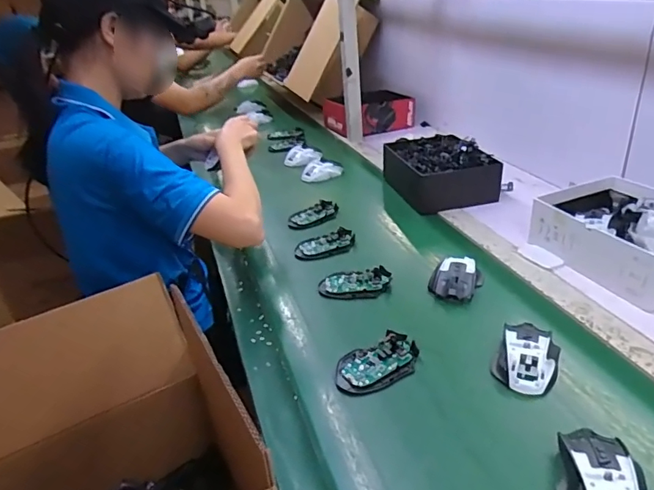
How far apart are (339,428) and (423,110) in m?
1.218

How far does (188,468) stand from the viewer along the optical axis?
32.16 inches

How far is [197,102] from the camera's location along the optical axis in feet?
5.424

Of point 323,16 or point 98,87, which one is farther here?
point 323,16

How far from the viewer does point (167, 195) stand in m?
0.727

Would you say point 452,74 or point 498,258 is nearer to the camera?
point 498,258

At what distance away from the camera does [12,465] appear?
707mm

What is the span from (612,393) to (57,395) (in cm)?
101.9

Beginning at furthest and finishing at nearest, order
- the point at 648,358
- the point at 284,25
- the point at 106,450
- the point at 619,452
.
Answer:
the point at 284,25
the point at 106,450
the point at 648,358
the point at 619,452

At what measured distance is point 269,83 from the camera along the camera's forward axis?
2.087 meters

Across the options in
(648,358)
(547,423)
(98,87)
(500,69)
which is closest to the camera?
(547,423)

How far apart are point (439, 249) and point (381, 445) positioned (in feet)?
1.415

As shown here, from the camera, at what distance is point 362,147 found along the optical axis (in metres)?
1.437

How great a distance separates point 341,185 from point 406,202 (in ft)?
0.641

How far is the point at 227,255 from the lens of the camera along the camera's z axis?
91.9 centimetres

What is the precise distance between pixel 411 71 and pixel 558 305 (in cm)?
105.3

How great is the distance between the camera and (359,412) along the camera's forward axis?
0.574m

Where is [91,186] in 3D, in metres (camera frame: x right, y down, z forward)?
(-0.355, -0.089, 0.733)

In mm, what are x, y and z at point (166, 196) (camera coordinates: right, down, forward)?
(-241, -73, 730)

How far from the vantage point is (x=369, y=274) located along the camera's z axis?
0.796 m

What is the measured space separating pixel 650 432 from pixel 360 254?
0.501 metres

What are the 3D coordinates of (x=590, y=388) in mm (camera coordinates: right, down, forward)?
(307, 167, 569)
